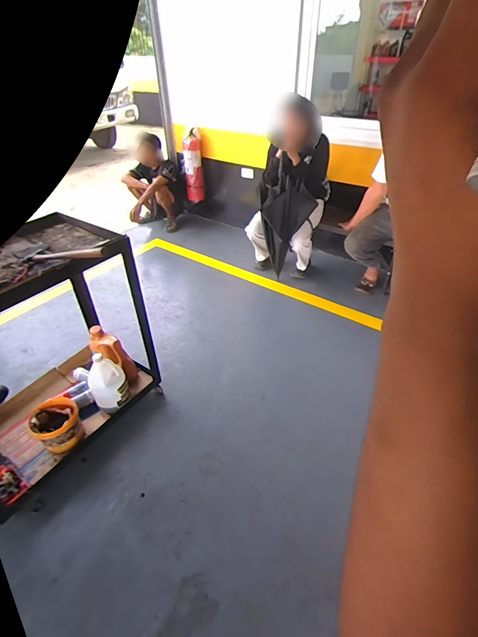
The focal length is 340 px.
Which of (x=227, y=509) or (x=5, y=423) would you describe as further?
(x=5, y=423)

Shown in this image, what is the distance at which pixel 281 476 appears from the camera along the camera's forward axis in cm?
137.1

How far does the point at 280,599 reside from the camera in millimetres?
1076

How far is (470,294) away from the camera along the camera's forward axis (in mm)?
134

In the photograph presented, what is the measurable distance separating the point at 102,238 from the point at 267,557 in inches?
49.17

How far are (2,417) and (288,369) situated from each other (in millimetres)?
1293

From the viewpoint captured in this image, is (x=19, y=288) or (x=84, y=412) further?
(x=84, y=412)

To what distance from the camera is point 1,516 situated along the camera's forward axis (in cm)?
122.3

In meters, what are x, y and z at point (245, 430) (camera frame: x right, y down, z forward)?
(0.026, 0.479, 1.484)

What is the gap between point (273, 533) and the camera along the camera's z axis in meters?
1.20

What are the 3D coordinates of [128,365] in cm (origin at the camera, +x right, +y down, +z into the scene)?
(-50.2, 21.1, 155.9)

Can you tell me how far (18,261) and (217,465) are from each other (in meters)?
1.00

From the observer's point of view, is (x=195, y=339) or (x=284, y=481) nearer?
(x=284, y=481)

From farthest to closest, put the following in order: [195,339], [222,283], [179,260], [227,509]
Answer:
[179,260] → [222,283] → [195,339] → [227,509]

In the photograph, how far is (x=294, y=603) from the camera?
3.619ft

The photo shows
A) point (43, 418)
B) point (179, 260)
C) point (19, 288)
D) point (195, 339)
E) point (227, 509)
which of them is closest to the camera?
point (19, 288)

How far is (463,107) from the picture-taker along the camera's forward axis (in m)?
0.10

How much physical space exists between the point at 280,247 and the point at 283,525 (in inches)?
57.20

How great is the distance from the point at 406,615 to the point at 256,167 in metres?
2.75

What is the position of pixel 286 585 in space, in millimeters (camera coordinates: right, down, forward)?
(150, 847, 1104)

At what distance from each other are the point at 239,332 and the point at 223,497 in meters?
0.95

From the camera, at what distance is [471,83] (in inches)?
3.71

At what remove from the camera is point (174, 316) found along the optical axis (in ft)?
6.76
